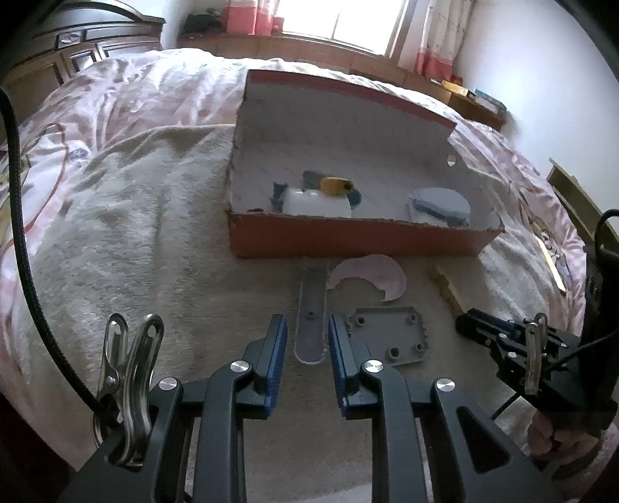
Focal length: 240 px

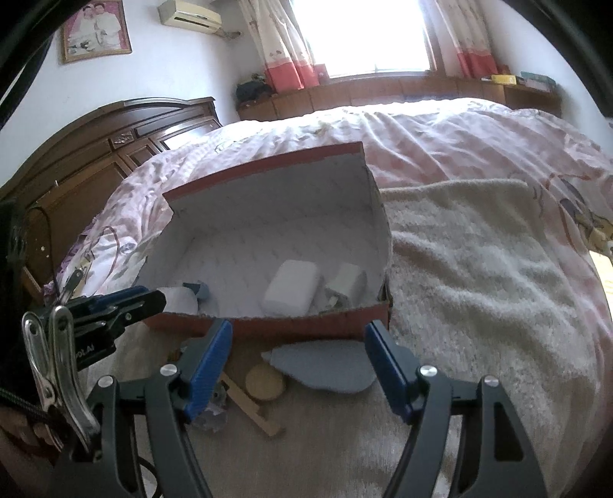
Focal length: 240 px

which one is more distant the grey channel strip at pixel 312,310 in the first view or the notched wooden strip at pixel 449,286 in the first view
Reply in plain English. I think the notched wooden strip.
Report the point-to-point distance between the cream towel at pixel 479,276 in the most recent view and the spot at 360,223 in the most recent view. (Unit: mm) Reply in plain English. Estimated: 144mm.
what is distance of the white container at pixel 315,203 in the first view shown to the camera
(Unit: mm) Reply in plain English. Depth: 160mm.
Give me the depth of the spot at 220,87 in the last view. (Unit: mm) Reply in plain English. I'd estimate 1757mm.
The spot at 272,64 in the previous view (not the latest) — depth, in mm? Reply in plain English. Depth: 449mm.
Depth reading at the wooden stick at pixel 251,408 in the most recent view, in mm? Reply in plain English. 151mm.
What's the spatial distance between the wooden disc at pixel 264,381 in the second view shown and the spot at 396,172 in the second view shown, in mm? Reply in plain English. My estimate is 328mm.
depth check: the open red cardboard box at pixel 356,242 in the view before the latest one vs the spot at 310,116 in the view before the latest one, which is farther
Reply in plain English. The farther one is the spot at 310,116 in the view before the latest one.
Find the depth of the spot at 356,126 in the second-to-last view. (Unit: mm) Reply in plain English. Maybe 257mm.
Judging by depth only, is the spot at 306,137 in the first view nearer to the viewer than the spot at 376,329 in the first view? no
